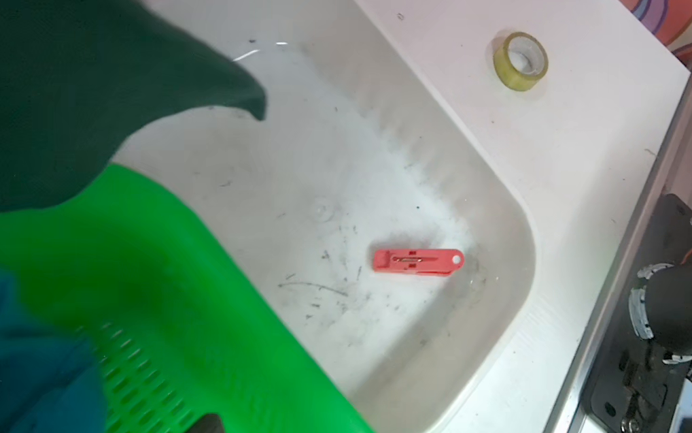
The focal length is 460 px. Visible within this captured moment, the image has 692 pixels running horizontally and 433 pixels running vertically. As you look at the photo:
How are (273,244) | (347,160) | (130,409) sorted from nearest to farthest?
(130,409), (273,244), (347,160)

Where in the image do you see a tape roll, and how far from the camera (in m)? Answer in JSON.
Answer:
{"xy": [521, 59], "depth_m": 0.362}

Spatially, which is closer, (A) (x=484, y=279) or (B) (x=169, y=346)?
(B) (x=169, y=346)

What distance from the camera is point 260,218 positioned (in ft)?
0.966

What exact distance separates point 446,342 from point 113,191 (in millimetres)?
185

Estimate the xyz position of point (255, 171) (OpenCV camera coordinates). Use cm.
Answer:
(-5.2, -2.7, 30.1)

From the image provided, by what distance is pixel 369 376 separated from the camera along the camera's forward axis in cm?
28.2

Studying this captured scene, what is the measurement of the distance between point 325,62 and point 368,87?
0.039 meters

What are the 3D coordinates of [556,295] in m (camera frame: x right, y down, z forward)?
(0.157, 0.056, 0.319)

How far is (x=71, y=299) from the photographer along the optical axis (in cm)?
25.5

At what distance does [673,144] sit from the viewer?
37.7 centimetres

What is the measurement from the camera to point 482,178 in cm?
27.1

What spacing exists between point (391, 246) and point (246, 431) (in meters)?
0.124

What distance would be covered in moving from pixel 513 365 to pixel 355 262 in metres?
0.127

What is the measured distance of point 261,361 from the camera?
0.198 m

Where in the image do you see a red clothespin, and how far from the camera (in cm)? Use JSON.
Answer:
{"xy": [419, 259], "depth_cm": 28.7}

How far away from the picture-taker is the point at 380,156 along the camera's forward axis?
31.8 cm

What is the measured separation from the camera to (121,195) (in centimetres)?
20.0

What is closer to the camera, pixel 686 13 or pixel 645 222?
pixel 645 222
